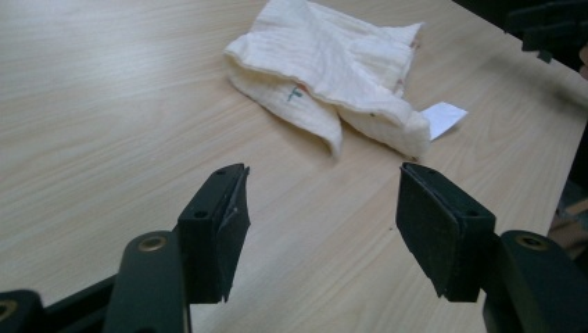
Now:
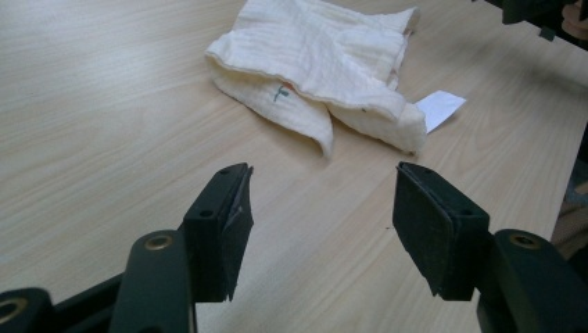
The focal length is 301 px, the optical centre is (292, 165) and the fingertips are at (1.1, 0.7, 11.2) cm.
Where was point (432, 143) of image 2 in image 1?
[434, 151]
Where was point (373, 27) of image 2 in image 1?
[383, 38]
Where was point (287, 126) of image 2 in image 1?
[299, 125]
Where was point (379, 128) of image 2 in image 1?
[385, 132]
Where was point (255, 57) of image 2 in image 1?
[272, 59]
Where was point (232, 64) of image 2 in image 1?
[249, 64]
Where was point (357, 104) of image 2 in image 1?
[366, 109]
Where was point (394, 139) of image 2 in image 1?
[399, 144]
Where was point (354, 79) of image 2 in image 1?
[363, 86]
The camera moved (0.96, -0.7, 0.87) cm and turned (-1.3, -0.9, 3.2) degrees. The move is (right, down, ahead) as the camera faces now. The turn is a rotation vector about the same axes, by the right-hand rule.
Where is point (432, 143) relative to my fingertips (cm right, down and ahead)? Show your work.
Same point in image 1: (434, 151)
Lens distortion: small
Without the rotation = (434, 151) rotated by (1.3, 0.9, -3.2) degrees = (439, 136)
Parallax in x = 439 - 432 = 7 px, too small to triangulate
Depth ≈ 23.8 cm
Right of the camera = (x - centre x) · depth / focal length = (432 - 292) · 23.8 / 301 = 11.1 cm
Down from the camera = (y - centre y) · depth / focal length = (143 - 165) · 23.8 / 301 = -1.7 cm
Offset = (right, down, depth) - fingertips = (11.1, -1.7, 23.8) - (1.1, 0.7, 11.2) = (10.0, -2.4, 12.6) cm
Is that point where the fingertips would close? no
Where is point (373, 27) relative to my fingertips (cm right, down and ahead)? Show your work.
Same point in image 1: (383, 38)
Lens distortion: small
Without the rotation = (383, 38) rotated by (1.3, 0.9, -3.2) degrees = (382, 24)
Parallax in x = 382 - 373 = 9 px, too small to triangulate
Depth ≈ 27.7 cm
Right of the camera ≈ 7.5 cm
Down from the camera ≈ -12.9 cm
Offset = (right, down, depth) - fingertips = (7.5, -12.9, 27.7) - (1.1, 0.7, 11.2) = (6.4, -13.6, 16.5) cm
Is that point where the fingertips would close? no
